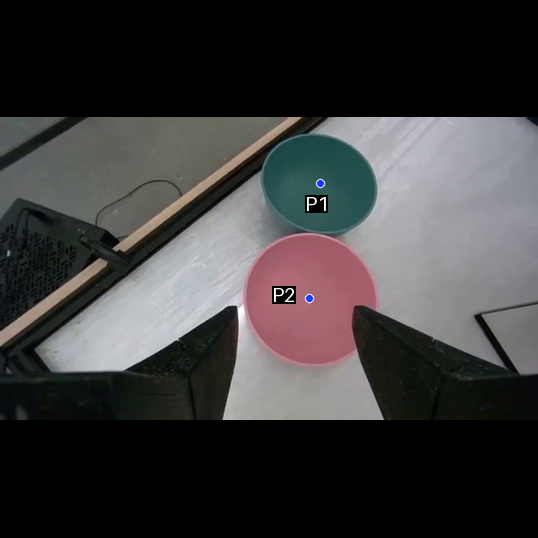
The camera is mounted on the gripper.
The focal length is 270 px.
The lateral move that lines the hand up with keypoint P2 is 4.0 centimeters to the right.
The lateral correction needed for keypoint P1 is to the right.
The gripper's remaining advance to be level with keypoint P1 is 33.2 centimeters.
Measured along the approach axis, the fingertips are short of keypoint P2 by 23.3 centimeters.
